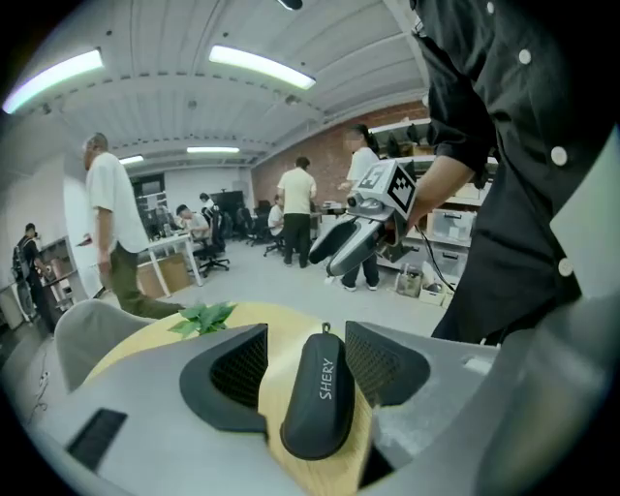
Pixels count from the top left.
1. Looking at this photo, what's the depth of the surface at x=411, y=329? No need to be exact.
The surface at x=411, y=329 is at a depth of 961 mm.
2. How far from the camera would you say the surface at x=306, y=234 is? No need to be exact.
In this image, the depth of the surface at x=306, y=234 is roughly 2144 mm.
3. For the log: distance between the surface at x=411, y=313 and the surface at x=211, y=315? No need to be exact.
A straight line from the surface at x=411, y=313 to the surface at x=211, y=315 would be 1496 mm long.
